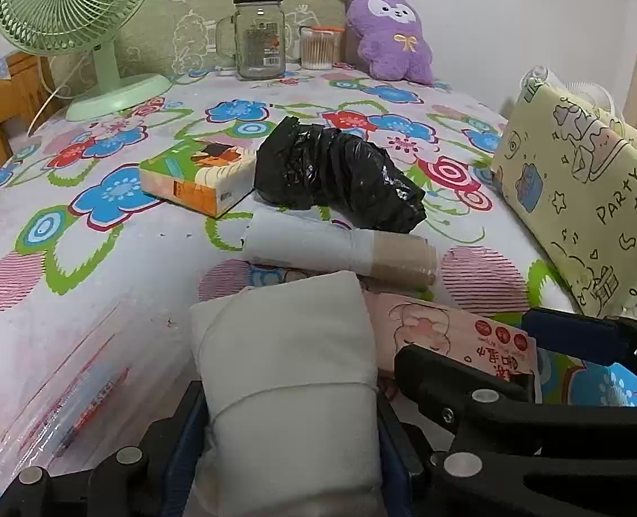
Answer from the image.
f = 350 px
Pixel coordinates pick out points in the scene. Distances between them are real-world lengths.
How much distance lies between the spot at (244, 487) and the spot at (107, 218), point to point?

202 millimetres

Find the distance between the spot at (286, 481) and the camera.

70 millimetres

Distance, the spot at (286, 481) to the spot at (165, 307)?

110 millimetres

